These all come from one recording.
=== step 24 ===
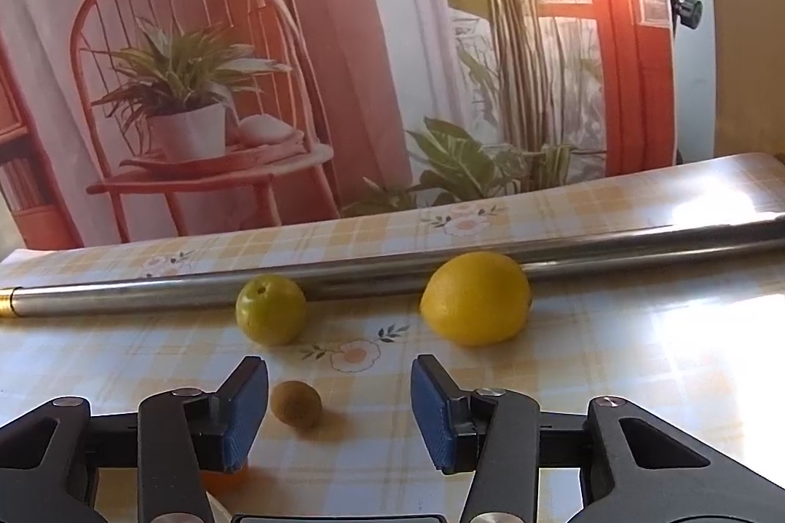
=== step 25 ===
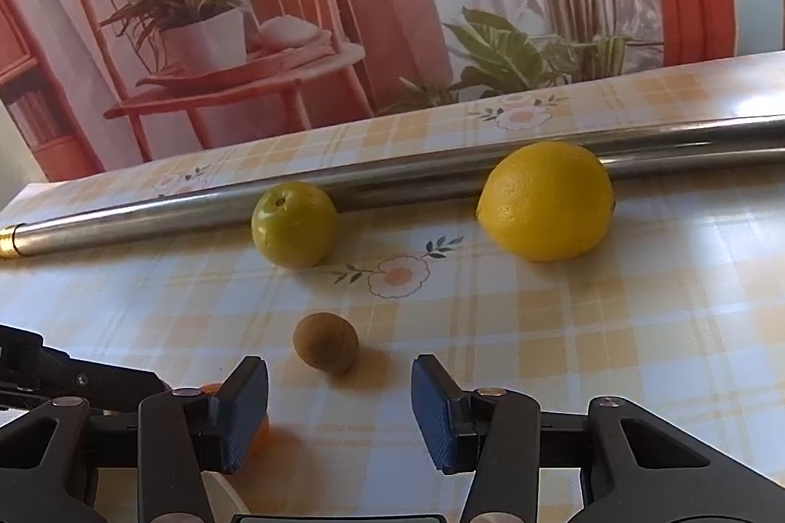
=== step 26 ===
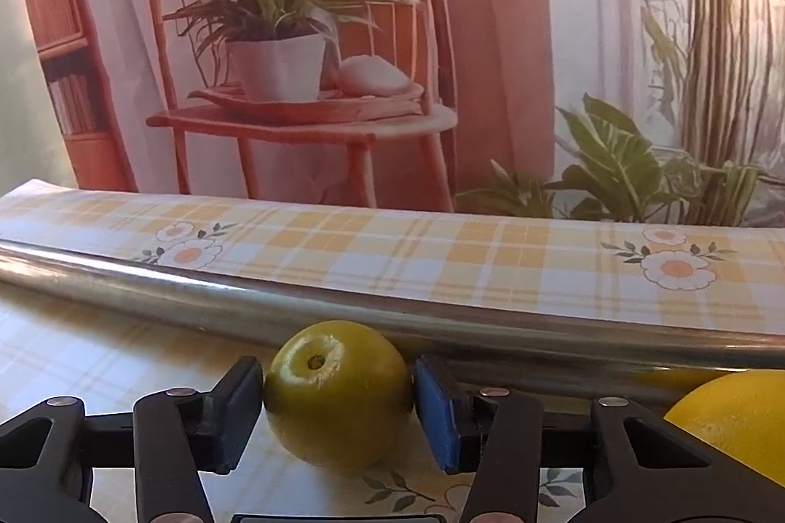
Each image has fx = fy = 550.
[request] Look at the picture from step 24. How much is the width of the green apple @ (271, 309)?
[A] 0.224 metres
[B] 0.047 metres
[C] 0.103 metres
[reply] [B]
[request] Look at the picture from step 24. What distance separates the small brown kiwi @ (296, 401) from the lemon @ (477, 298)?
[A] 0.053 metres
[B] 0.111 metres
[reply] [B]
